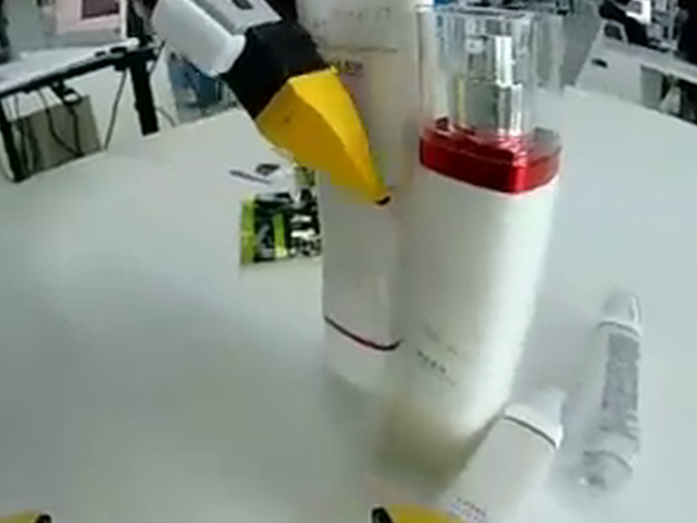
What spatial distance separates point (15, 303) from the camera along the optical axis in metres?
0.29

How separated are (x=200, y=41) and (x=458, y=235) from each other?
10.0 centimetres

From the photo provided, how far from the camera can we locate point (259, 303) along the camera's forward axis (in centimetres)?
29.3

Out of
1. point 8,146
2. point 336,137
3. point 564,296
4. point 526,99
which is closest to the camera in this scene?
point 526,99

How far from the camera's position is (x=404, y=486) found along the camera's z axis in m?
0.18

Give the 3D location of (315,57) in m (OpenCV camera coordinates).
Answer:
(-0.008, -0.068, 0.157)

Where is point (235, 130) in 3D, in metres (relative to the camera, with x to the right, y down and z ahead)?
(-0.143, -0.176, 0.630)

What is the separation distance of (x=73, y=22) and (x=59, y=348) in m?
0.73

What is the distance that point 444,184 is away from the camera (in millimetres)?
141

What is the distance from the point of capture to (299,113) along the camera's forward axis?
153mm

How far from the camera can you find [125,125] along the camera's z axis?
1880 mm

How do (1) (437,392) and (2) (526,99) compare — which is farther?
(1) (437,392)

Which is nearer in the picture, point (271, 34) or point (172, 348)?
point (271, 34)

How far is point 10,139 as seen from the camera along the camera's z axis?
1397 millimetres

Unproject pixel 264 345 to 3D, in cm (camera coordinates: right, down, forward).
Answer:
(-4.4, 4.5, 25.8)

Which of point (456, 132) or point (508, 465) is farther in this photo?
point (508, 465)

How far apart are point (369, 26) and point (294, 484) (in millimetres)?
172

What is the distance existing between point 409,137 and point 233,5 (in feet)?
0.23

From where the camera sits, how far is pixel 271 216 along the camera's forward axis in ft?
1.27

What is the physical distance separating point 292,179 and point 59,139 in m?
1.71

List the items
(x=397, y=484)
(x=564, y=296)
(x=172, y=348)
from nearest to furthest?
1. (x=397, y=484)
2. (x=172, y=348)
3. (x=564, y=296)

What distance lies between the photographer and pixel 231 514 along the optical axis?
0.555ft

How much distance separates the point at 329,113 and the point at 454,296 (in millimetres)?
69
